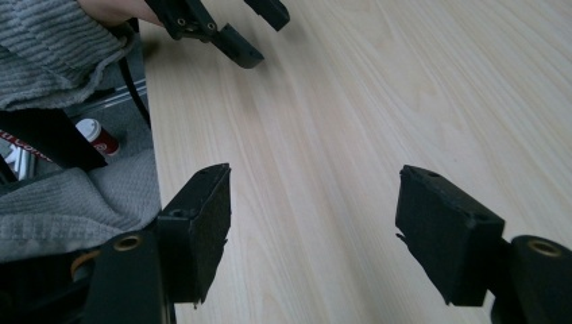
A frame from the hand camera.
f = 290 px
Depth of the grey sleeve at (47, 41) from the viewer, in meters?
The depth is 0.249 meters.
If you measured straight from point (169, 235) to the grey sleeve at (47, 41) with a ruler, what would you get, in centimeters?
That's roughly 28.1 centimeters.
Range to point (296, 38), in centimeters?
I'd estimate 30.6 centimeters.
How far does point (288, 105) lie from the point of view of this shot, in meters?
Estimated at 0.274 meters.
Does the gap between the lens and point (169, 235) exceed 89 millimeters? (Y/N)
N
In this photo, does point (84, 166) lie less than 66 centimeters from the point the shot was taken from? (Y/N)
Y
